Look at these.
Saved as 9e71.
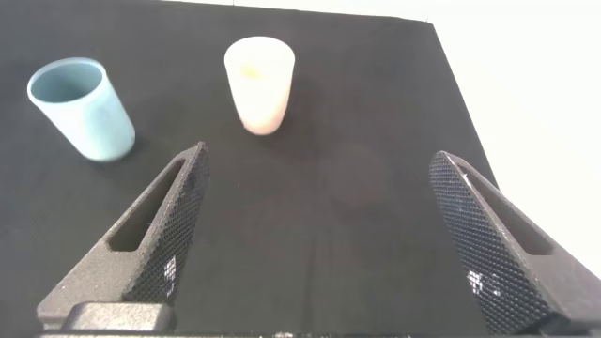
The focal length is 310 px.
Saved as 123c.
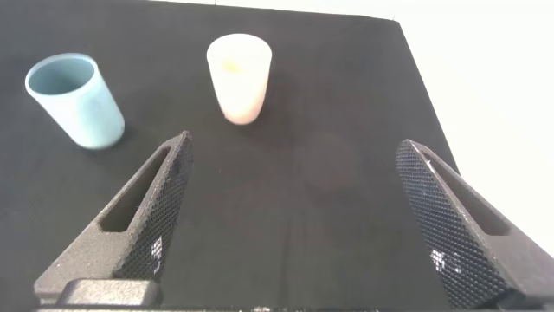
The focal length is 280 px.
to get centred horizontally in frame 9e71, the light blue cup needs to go right.
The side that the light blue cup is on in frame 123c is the left.
